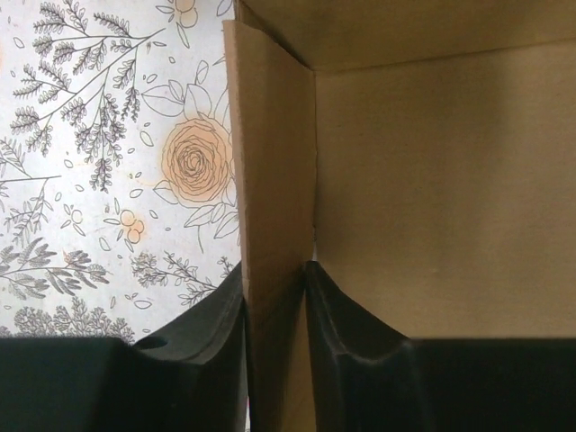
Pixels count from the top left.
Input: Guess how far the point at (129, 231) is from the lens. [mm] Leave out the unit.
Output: 199
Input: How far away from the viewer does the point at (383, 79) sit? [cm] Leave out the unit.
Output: 15
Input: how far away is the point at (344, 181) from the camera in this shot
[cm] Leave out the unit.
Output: 16
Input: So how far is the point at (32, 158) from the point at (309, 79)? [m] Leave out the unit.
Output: 0.17
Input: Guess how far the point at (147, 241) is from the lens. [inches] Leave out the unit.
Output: 8
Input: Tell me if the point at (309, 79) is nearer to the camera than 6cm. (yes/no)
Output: no
